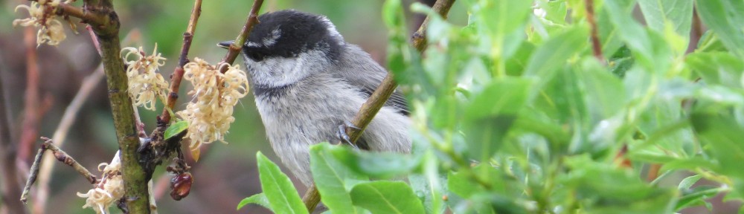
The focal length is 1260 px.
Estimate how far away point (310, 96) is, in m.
0.562
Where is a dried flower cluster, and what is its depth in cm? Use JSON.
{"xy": [211, 100], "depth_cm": 37.8}
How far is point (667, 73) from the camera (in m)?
0.285
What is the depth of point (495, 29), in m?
0.285
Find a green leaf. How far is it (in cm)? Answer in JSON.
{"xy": [376, 162], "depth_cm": 28.5}
